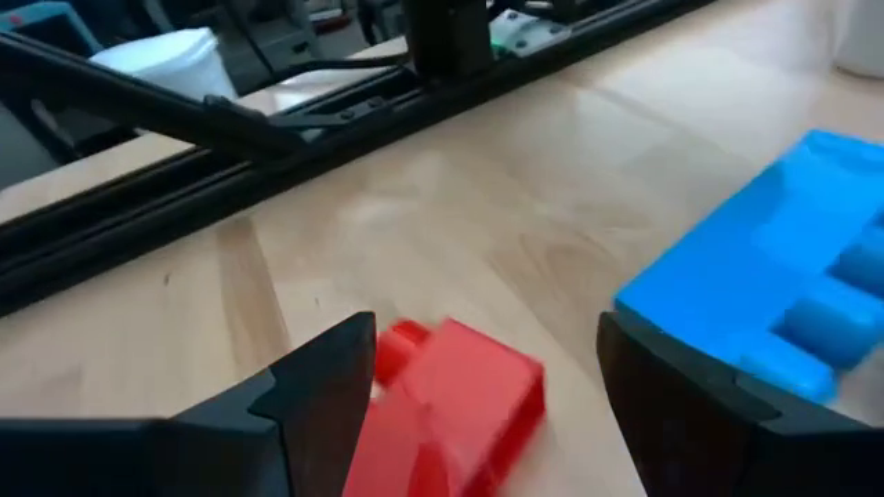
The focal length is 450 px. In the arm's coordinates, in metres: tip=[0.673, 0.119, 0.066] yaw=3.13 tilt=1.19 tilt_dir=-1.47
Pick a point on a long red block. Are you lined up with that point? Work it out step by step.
Long red block: pixel (449, 406)
Spot straight below the gripper: (508, 393)
Gap right in the image ≈ -0.018 m
Gap up in the image ≈ -0.003 m
Image right, in the arm's axes = (cos(yaw), sin(yaw)) = (cos(3.13), sin(3.13)) = (-1.000, 0.012)
Image up, in the arm's axes = (-sin(yaw), cos(yaw)) = (-0.012, -1.000)
Move = gap right × image right + gap up × image up = -0.018 × (-1.000, 0.012) + (-0.003) × (-0.012, -1.000) = (0.018, 0.003) m
Goal = tip + move = (0.673, 0.119) + (0.018, 0.003) = (0.691, 0.122) m
Distance to move = √(0.018² + 0.003²) = 0.018 m
Lined up (within 0.02 m)? 0.018 < 0.02, so yes
